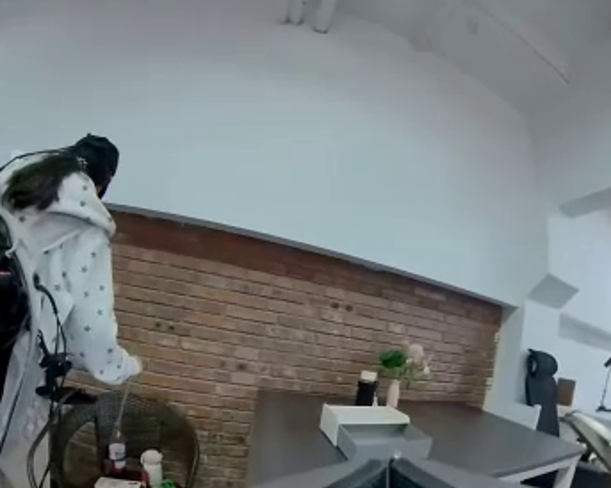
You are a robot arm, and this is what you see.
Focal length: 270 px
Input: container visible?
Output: Yes.
